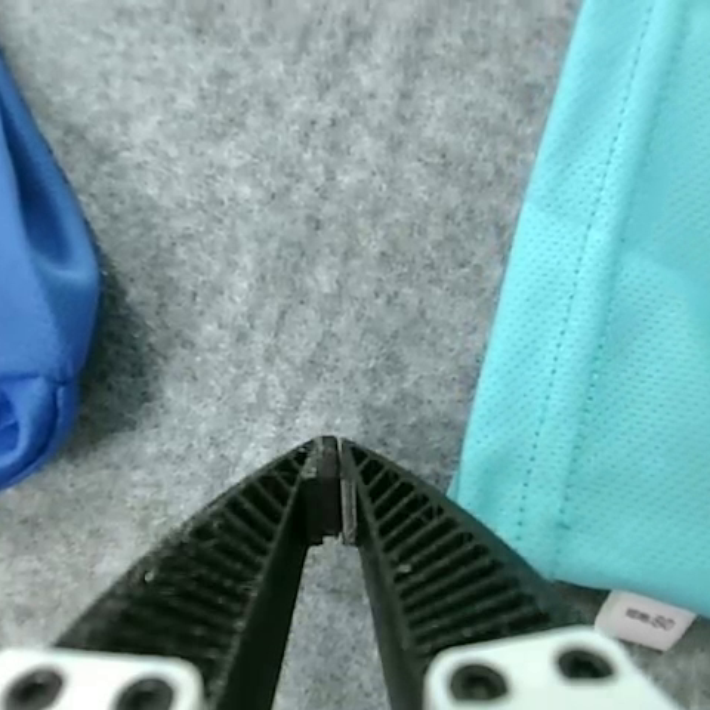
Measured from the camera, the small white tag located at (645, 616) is 13 centimetres away.
